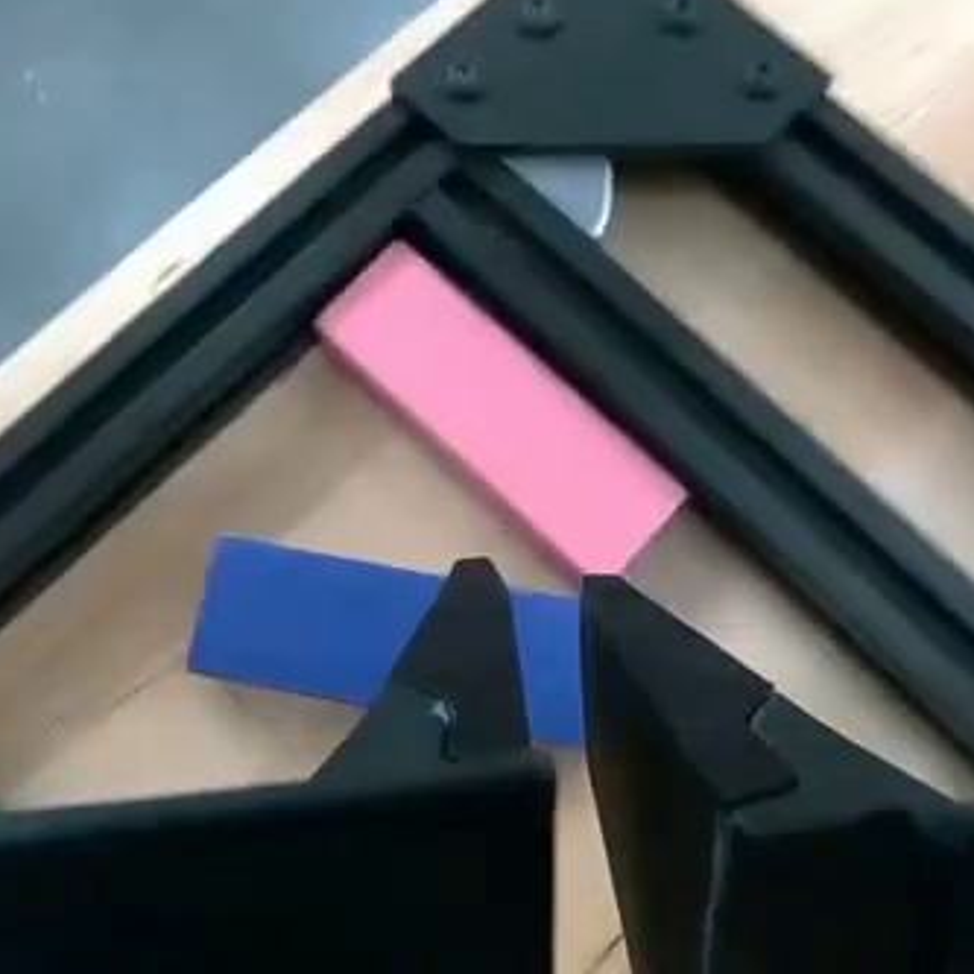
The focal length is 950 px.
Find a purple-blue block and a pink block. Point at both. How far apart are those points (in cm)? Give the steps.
Purple-blue block: pixel (305, 612), depth ≈ 16.2 cm
Pink block: pixel (539, 448), depth ≈ 17.3 cm
Offset in the image plane ≈ 4.9 cm
Depth offset = 17.3 - 16.2 = 1.1 cm
Straight-line distance = √(offset in the image plane² + depth offset²) = √(4.9² + 1.1²) = 5.0 cm
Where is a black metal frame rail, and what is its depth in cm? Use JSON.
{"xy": [606, 57], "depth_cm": 18.6}
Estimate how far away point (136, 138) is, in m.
1.169
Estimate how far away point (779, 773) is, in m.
0.067
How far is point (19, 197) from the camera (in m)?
1.152
